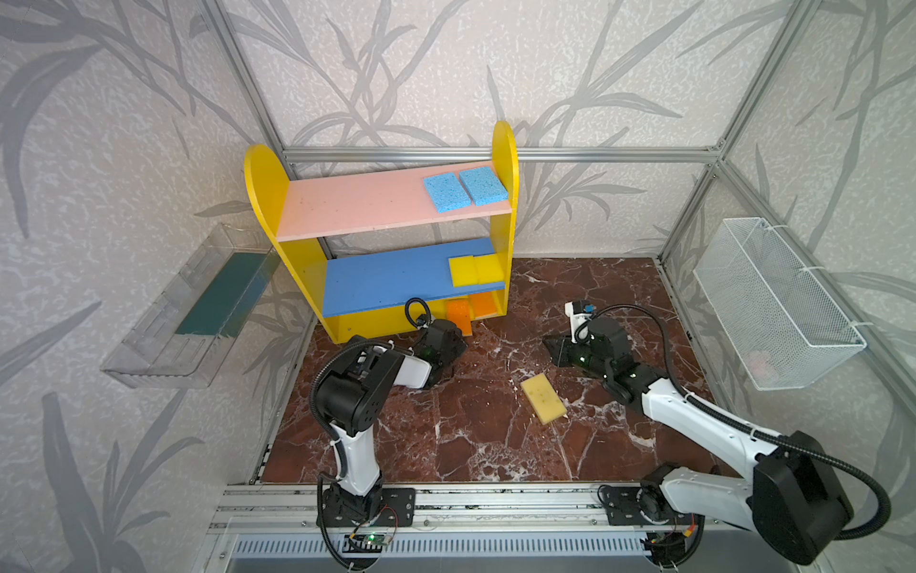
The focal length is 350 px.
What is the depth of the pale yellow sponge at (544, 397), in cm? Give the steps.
Physical size ~ 11.6 cm
Edge pixels: (532, 376), (555, 418)
Size in the image = sqrt((555 - 532)**2 + (418 - 376)**2) = 48 px
Depth = focal length * physical size / size in the image = 350 * 11.6 / 48 = 84.6 cm
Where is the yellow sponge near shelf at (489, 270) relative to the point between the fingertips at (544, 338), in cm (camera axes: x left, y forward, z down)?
12.8, 12.8, -16.9
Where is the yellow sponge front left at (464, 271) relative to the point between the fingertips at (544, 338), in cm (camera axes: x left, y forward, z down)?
19.8, 12.4, -16.7
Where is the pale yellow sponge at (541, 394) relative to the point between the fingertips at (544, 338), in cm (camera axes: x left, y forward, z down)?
-0.2, 5.4, 15.0
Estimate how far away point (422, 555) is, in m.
0.706
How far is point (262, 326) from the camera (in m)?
0.915
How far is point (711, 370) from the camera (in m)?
1.014
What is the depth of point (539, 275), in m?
1.190
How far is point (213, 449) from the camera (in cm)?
74.5
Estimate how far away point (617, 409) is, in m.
0.897
